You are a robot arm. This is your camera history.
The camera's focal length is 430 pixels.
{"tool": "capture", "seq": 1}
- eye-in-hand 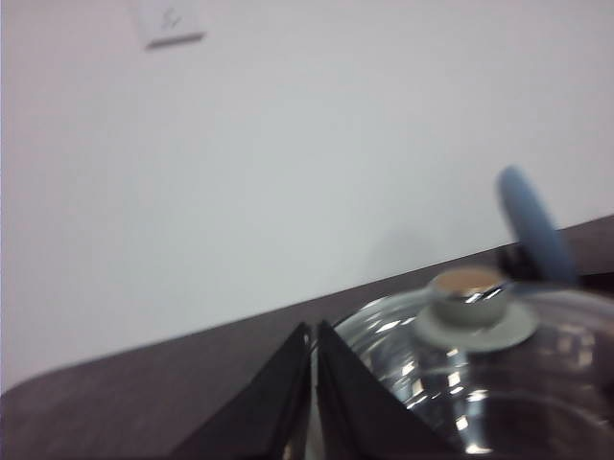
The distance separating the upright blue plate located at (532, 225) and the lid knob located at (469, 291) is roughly 0.282 meters.
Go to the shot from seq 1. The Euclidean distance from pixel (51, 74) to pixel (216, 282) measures 0.408 meters.
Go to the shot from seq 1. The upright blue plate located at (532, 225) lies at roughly 0.496 meters from the camera.
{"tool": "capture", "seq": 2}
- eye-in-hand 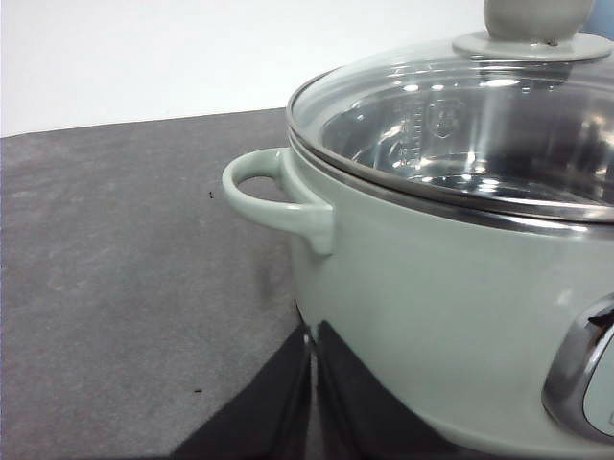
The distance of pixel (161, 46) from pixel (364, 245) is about 0.597 meters.
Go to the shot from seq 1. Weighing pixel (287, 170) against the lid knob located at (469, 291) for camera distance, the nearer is the lid knob located at (469, 291).
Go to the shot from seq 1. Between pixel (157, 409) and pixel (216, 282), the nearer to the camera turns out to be pixel (157, 409).
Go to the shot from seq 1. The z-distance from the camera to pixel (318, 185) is 0.774 meters.
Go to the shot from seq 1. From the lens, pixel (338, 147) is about 0.772 meters away.
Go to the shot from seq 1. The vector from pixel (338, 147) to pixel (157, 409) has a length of 0.494 meters.
